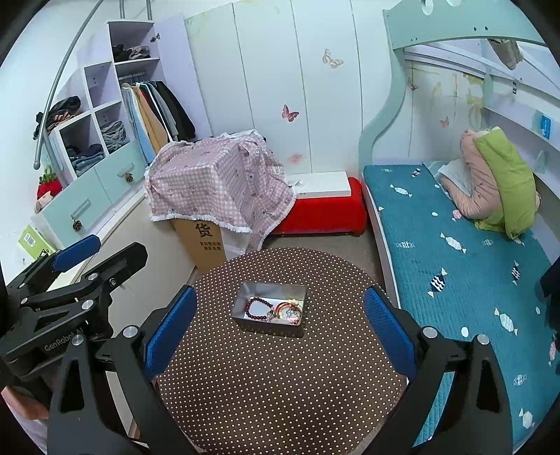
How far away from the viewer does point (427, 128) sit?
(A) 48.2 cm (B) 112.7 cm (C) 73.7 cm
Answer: (B) 112.7 cm
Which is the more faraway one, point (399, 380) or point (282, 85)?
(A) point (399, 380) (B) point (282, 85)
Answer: (B) point (282, 85)
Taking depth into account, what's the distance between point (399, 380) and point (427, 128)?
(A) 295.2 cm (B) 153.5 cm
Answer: (B) 153.5 cm
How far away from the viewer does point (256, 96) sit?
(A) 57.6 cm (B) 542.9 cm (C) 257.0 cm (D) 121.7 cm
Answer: (D) 121.7 cm
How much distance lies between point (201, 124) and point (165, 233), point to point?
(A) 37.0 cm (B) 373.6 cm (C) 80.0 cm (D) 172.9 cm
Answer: (C) 80.0 cm
